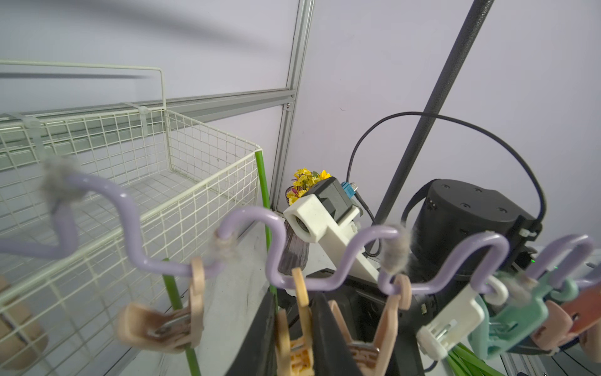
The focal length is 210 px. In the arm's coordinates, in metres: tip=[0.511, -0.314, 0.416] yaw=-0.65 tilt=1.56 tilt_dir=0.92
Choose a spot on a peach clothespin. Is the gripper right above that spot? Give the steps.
Peach clothespin: pixel (293, 359)
Going straight down, the gripper lands at: (295, 304)
Error right in the image: about 0.001 m
Error up in the image: about -0.016 m
Image right, in the arm's axes = (cos(yaw), sin(yaw)) = (cos(-0.65), sin(-0.65)) = (0.796, -0.605)
Image up, in the arm's axes = (-sin(yaw), cos(yaw)) = (0.605, 0.796)
Move = error right * image right + error up * image up = 0.001 * (0.796, -0.605) + (-0.016) * (0.605, 0.796) = (-0.009, -0.013) m
Target = tip + move = (0.511, -0.314) + (-0.009, -0.013) = (0.502, -0.327) m
Length of the move = sqrt((-0.009)^2 + (-0.013)^2) = 0.016 m
Lined up (within 0.02 m)? 0.016 < 0.02, so yes
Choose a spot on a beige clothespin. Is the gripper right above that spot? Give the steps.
Beige clothespin: pixel (372, 354)
Going straight down, the gripper lands at: (295, 304)
Error right in the image: about 0.045 m
Error up in the image: about -0.003 m
Image right, in the arm's axes = (cos(yaw), sin(yaw)) = (cos(-0.65), sin(-0.65)) = (0.796, -0.605)
Image up, in the arm's axes = (-sin(yaw), cos(yaw)) = (0.605, 0.796)
Move = error right * image right + error up * image up = 0.045 * (0.796, -0.605) + (-0.003) * (0.605, 0.796) = (0.034, -0.030) m
Target = tip + move = (0.511, -0.314) + (0.034, -0.030) = (0.545, -0.344) m
Length of the move = sqrt(0.034^2 + (-0.030)^2) = 0.045 m
Lined up (within 0.02 m)? 0.045 >= 0.02, so no
